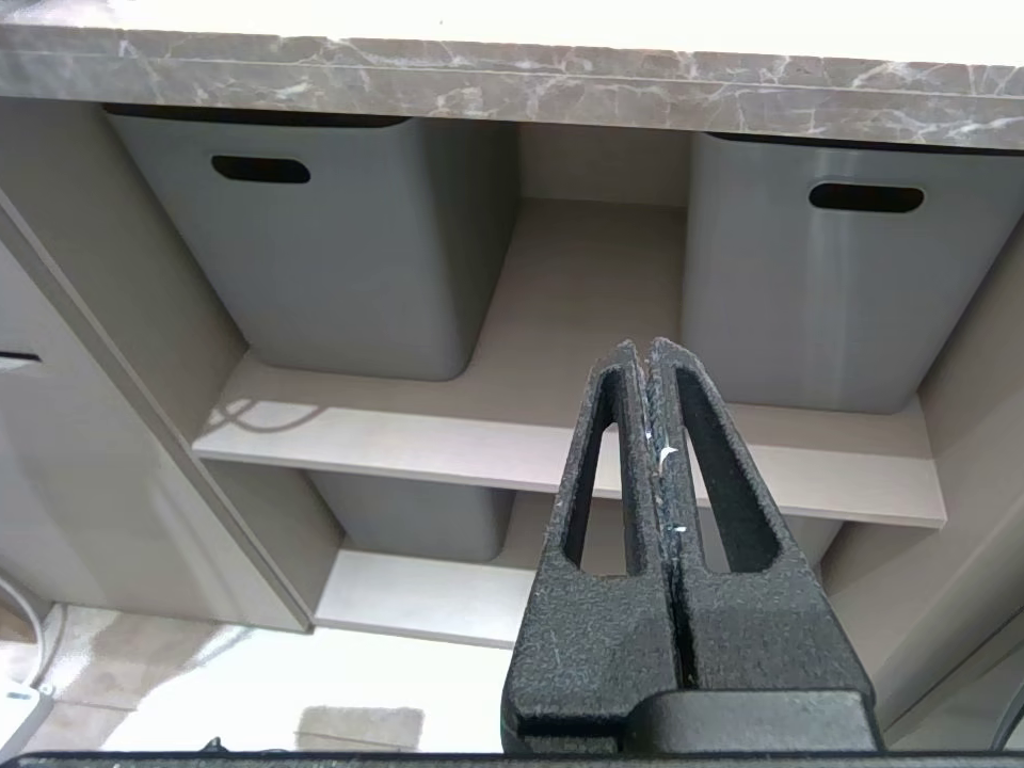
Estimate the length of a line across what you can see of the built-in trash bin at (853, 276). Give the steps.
Real span: about 22.9 cm
Edges: (684, 266), (978, 284)
Span in pixels = sqrt((978 - 684)^2 + (284 - 266)^2) = 295 px
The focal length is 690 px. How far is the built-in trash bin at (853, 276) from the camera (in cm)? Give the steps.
Depth = focal length * real span / span in pixels = 690 * 22.9 / 295 = 53.6 cm
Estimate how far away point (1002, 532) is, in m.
0.54
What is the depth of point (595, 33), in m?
0.29
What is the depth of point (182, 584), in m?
0.91
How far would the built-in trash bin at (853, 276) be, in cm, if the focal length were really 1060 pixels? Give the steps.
Depth = focal length * real span / span in pixels = 1060 * 22.9 / 295 = 82.3 cm
